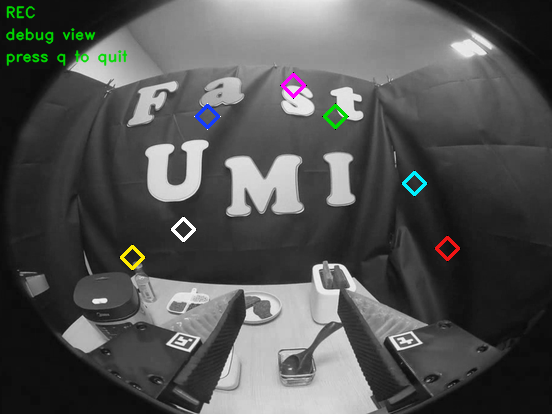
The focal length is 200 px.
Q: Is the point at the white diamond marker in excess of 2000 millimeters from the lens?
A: No.
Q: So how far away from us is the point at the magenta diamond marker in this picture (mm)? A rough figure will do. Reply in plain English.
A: Its depth is about 874 millimeters.
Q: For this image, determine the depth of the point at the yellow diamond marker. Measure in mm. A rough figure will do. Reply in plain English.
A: It's about 770 millimeters away.
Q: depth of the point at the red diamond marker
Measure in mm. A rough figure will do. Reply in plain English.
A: The point at the red diamond marker sits about 575 millimeters away.
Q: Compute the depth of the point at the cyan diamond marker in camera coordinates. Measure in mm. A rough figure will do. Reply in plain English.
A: It's about 794 millimeters away.
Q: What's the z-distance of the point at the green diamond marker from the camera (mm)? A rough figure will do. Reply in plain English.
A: Looks like 914 millimeters.
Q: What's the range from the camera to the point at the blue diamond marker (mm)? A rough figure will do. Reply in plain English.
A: Around 804 millimeters.
